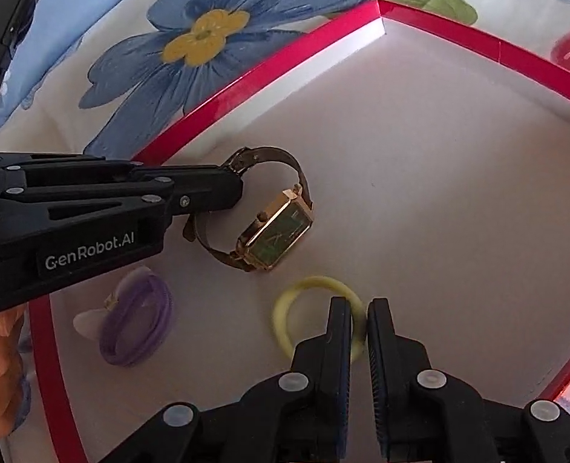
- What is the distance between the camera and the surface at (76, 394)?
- Roughly 0.162 m from the viewpoint.
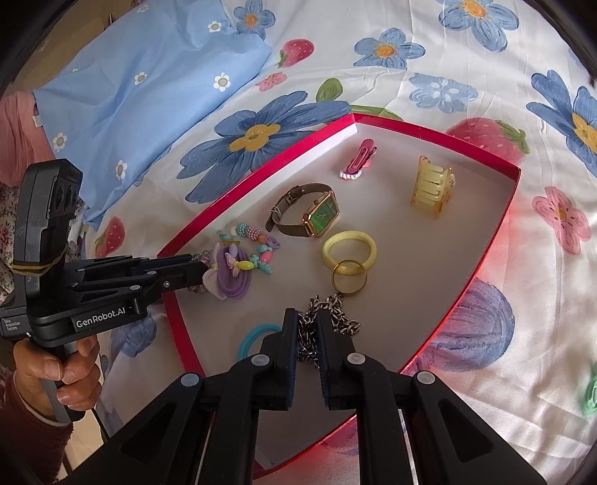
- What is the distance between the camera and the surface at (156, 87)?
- Roughly 0.375 m from the viewpoint.
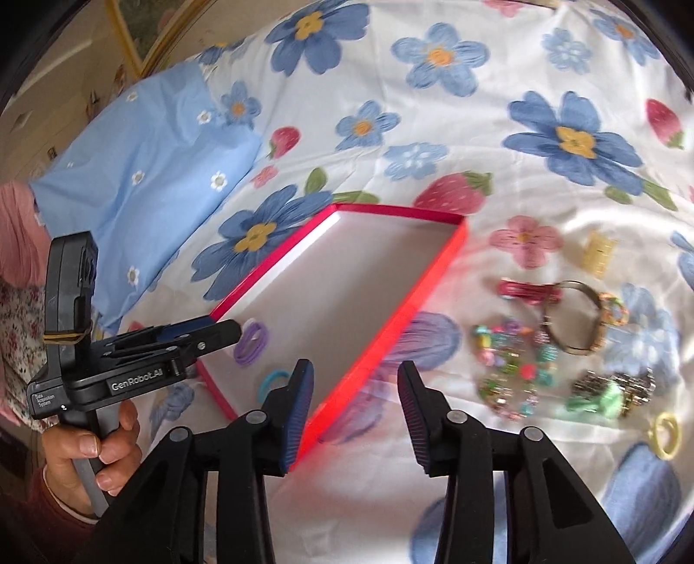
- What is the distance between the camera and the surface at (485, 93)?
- Roughly 0.343 m from the viewpoint.
